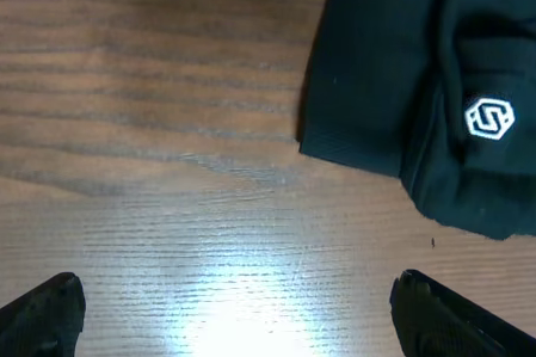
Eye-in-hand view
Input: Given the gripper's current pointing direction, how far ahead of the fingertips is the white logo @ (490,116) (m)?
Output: Around 0.081 metres.
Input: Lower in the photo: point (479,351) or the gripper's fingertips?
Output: Point (479,351).
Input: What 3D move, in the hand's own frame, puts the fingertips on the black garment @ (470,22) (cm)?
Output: Right by 10.6 centimetres, up by 4.9 centimetres, forward by 11.4 centimetres.
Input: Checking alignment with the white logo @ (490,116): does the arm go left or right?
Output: Right.
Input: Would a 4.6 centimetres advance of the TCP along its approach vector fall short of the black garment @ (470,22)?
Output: Yes.
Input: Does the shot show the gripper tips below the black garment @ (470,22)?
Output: Yes.
